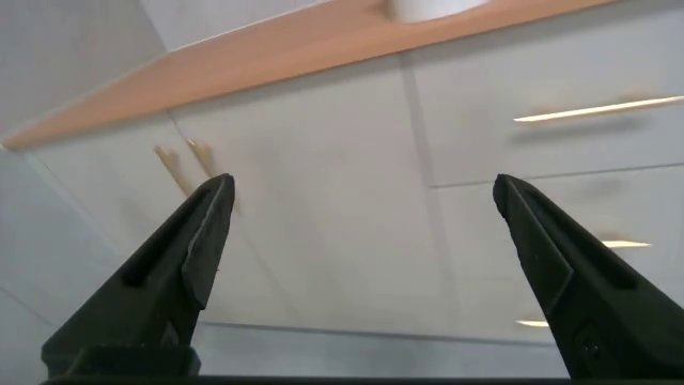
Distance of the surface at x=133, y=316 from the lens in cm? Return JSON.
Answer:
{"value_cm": 7.2}
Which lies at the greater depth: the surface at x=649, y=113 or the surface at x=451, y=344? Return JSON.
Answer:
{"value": "surface at x=451, y=344"}
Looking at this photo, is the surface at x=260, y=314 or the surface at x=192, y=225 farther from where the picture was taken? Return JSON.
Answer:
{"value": "surface at x=260, y=314"}
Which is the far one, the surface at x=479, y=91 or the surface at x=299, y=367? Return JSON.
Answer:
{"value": "surface at x=299, y=367"}
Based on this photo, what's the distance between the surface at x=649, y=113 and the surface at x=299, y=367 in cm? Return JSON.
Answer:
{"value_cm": 95.3}
